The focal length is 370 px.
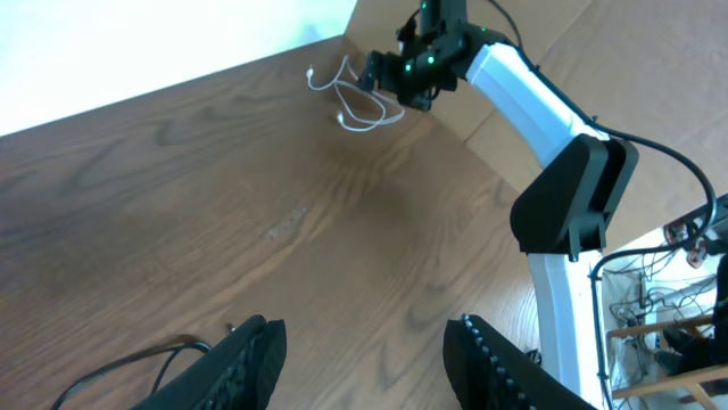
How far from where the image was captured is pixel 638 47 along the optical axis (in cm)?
61.7

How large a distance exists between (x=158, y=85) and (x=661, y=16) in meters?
0.81

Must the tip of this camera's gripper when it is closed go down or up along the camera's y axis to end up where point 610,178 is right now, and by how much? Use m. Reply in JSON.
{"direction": "up", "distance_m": 0.061}

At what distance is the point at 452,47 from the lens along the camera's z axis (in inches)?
18.58

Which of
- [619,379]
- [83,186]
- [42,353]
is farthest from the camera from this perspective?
[619,379]

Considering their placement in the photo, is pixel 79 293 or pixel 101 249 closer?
pixel 79 293

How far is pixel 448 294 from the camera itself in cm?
61.9

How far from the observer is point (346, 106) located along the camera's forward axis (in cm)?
78.2

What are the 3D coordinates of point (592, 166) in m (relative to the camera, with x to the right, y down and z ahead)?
(0.206, -0.035, 0.336)

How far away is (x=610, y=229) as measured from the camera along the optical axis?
2.620 feet

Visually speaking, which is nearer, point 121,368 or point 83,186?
point 121,368

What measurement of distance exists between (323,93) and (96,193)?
45.4 centimetres

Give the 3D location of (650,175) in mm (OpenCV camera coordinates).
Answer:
(546, -57, 704)

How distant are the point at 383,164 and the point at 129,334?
0.49 m

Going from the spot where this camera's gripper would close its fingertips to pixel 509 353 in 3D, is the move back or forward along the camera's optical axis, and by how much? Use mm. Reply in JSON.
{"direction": "back", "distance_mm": 23}

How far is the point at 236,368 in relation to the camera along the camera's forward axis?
72mm

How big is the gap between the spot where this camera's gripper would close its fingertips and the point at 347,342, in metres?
0.43

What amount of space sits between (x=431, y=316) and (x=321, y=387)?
209 mm

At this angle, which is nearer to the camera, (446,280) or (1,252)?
(1,252)

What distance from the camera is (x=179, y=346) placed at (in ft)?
1.36

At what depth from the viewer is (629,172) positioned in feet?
1.23

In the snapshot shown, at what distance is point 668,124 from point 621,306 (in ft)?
6.69

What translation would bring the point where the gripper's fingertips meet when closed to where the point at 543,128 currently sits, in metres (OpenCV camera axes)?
(0.188, -0.116, 0.295)

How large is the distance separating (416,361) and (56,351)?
42.3cm

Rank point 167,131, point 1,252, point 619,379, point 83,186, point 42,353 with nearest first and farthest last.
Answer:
point 42,353, point 1,252, point 83,186, point 167,131, point 619,379

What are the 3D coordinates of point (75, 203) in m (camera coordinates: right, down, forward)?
(-0.358, -0.003, 0.450)

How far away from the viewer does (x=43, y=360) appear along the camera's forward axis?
359 millimetres
